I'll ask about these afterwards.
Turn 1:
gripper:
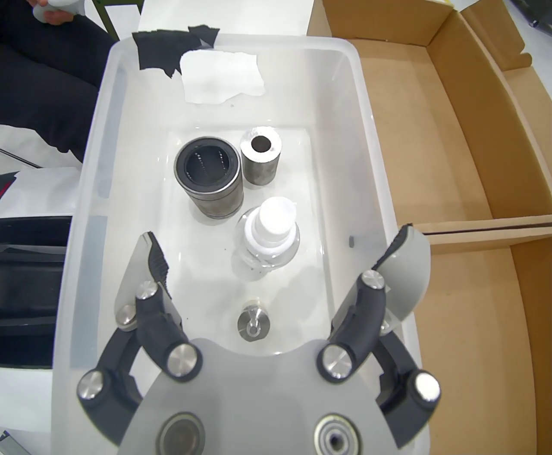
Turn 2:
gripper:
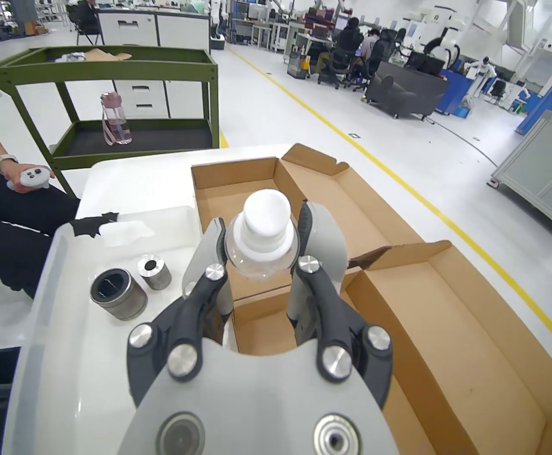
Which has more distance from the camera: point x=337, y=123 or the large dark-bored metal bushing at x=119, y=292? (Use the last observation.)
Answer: Point x=337, y=123.
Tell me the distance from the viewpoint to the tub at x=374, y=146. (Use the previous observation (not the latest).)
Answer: 14.1 cm.
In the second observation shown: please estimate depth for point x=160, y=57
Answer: 84.6 cm.
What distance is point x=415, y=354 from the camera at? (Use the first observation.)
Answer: 10.7 cm.
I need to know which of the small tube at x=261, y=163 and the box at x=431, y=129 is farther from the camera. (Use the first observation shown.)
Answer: The box.
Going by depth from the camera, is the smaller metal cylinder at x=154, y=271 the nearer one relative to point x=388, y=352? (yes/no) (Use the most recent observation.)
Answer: No.
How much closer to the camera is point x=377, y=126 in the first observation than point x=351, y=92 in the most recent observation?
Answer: 342.6 cm.
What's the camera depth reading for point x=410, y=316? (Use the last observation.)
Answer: 28.2 cm.
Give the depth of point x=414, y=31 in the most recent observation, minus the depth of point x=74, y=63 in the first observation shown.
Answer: 242.4 cm.
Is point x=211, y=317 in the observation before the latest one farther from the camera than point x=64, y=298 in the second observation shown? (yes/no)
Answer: No.
